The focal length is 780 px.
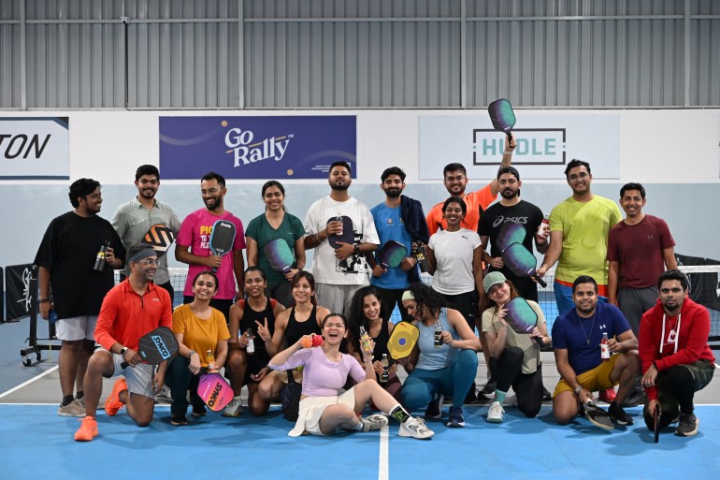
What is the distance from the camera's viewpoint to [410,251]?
7246 mm

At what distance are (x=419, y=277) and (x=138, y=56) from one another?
10695mm

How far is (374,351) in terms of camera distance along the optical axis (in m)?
6.54

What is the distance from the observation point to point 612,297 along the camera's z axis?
7.04 meters

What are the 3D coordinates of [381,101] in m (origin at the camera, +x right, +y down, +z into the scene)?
(0.44, -2.78, 15.71)

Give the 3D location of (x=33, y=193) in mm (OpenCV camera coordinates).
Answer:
(-6508, -931, 15555)

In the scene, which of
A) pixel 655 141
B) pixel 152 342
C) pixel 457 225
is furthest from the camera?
pixel 655 141

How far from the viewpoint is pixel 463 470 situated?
5188 millimetres

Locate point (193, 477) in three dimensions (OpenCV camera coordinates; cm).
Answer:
(-108, 153, 504)

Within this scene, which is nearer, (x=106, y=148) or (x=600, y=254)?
(x=600, y=254)

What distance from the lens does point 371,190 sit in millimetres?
15398

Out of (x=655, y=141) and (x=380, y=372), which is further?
(x=655, y=141)

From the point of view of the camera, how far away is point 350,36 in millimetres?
15750

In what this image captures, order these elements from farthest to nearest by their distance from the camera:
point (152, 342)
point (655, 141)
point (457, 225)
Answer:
point (655, 141)
point (457, 225)
point (152, 342)

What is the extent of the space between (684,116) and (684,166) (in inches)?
38.2

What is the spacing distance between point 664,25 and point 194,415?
43.0 feet

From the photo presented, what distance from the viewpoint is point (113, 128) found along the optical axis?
15.5 metres

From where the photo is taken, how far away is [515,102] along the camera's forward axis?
51.2 ft

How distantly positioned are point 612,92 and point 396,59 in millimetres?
4379

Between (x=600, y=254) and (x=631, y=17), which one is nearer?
(x=600, y=254)

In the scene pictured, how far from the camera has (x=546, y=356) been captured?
9.23 m

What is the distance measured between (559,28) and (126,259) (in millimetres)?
11505

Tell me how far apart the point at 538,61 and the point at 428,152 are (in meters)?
2.92
